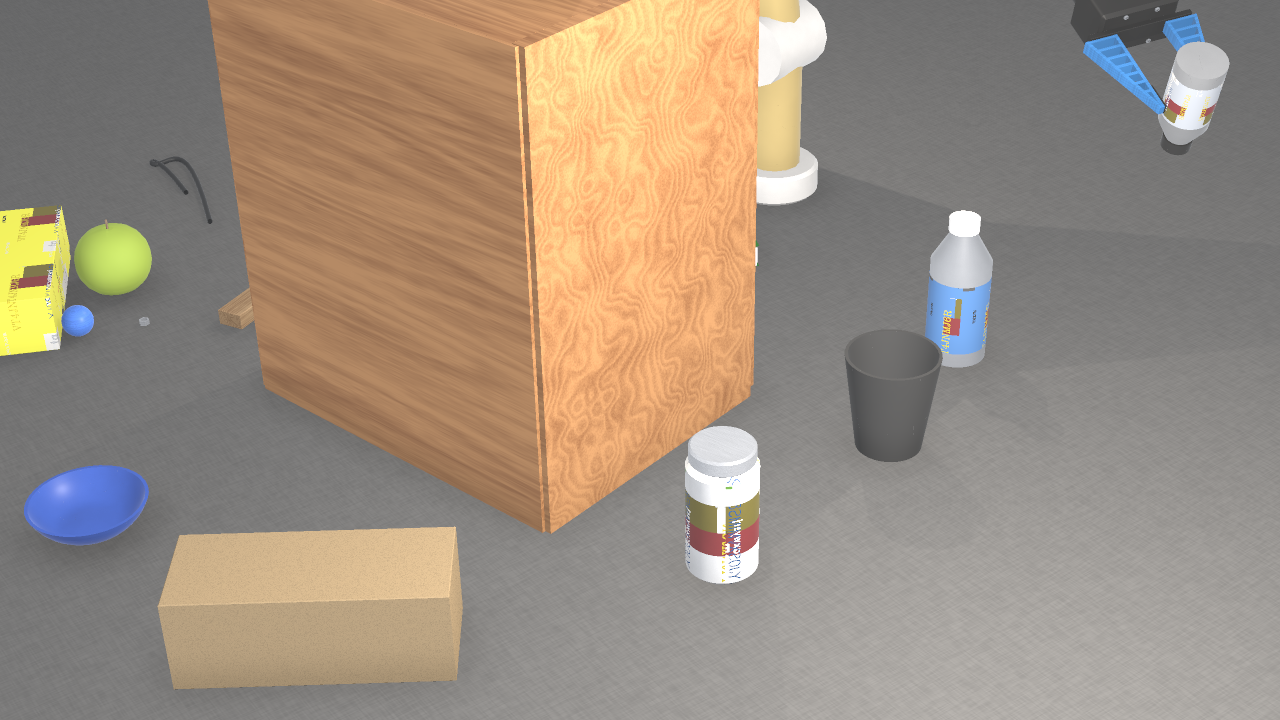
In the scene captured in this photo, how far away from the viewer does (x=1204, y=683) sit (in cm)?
147.7

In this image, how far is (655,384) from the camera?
67.11 inches

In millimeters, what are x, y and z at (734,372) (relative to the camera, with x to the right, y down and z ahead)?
(90, 12, 1802)

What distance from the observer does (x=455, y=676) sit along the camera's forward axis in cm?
149.3

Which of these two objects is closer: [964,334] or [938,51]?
[964,334]

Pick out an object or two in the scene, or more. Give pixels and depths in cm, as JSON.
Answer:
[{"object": "bottle", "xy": [1191, 95], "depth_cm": 177.6}, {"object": "cup", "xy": [888, 401], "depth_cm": 169.4}]

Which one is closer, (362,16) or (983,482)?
(362,16)

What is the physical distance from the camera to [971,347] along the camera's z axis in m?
1.867

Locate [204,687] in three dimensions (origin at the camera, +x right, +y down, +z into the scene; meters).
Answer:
(-0.343, 0.258, 1.492)

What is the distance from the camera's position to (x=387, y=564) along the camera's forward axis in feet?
4.875

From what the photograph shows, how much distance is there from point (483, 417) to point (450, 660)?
246mm

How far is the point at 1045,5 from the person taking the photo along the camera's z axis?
2.692m

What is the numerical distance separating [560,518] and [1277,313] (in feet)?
2.647

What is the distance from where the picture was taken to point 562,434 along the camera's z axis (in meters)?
1.620

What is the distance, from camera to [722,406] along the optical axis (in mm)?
1806

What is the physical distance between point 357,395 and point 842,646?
52.7cm

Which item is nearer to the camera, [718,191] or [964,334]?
[718,191]

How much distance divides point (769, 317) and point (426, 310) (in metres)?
0.460
